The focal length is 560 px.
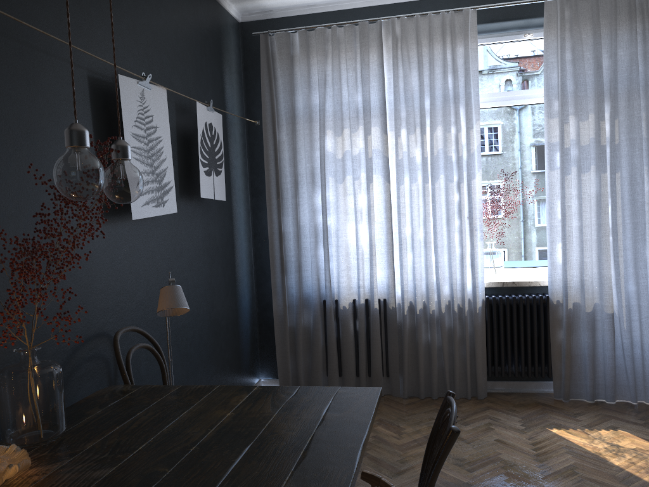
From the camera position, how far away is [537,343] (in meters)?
4.02

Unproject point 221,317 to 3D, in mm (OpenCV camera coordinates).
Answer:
(-708, 446, 3861)

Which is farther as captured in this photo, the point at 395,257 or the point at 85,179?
the point at 395,257

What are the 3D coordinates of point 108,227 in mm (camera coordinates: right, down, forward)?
(-990, -112, 2570)

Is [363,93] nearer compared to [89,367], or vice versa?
[89,367]

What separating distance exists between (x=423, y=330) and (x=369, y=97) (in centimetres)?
175

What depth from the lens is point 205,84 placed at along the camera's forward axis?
12.2ft

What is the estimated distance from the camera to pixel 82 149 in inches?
50.0

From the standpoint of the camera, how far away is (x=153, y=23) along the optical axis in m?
3.06

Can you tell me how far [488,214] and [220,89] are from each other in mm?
2201

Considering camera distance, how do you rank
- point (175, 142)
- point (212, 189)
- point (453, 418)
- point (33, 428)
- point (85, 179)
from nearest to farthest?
point (85, 179) → point (453, 418) → point (33, 428) → point (175, 142) → point (212, 189)

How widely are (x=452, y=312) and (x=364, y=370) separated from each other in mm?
798

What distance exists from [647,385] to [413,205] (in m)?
2.00

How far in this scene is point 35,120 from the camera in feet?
6.97

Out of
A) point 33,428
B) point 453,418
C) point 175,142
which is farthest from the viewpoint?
point 175,142

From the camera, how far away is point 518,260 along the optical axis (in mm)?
4361

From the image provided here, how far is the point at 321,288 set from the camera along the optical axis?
170 inches

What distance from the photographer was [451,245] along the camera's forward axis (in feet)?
13.2

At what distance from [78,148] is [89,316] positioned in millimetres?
1332

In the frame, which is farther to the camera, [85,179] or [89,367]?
[89,367]

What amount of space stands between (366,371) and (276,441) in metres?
2.70

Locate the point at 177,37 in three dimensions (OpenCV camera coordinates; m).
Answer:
(-0.88, -1.28, 3.35)

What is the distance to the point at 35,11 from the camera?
2149mm
